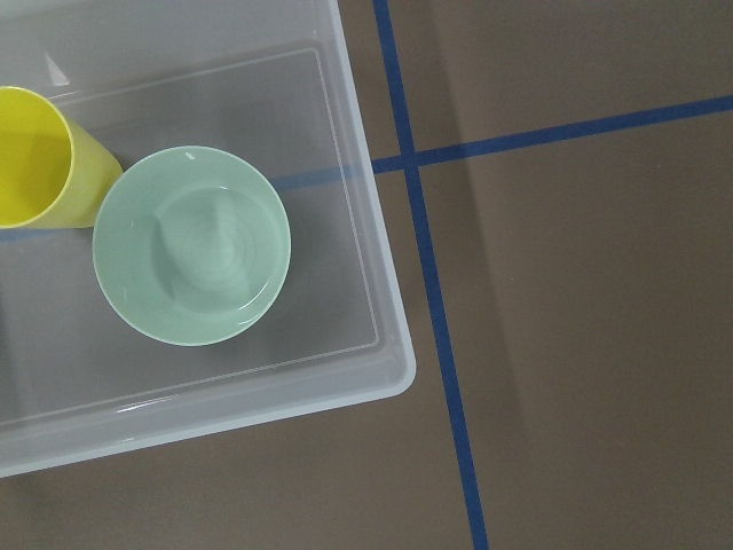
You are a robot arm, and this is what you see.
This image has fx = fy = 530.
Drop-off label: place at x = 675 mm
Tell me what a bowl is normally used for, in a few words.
Holding food
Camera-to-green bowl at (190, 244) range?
From the viewpoint of this photo, the green bowl at (190, 244) is 36.1 centimeters away.
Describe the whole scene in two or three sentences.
A translucent plastic bin sits on a brown surface marked with crossing blue lines. Inside it are a pale green bowl and a yellow cup lying on its side, partly cut off by the left edge of the photo. The right side of the surface is empty.
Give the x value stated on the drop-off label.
675 mm
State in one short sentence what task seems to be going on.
Dishes seem to be getting put into or taken out of a plastic bin.
